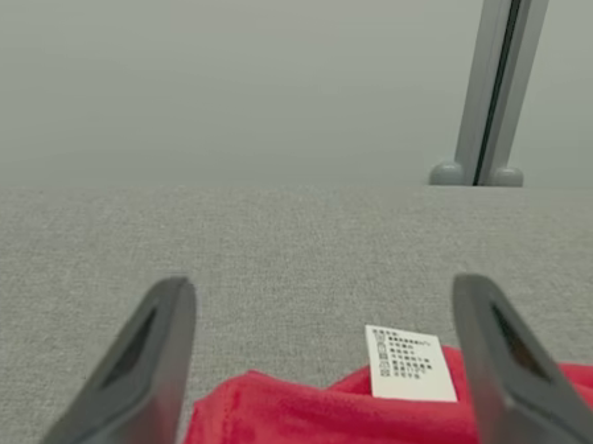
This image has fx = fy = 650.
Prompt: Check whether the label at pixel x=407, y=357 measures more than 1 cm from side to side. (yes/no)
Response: Yes.

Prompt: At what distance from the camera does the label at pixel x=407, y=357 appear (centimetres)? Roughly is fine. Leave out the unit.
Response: 21

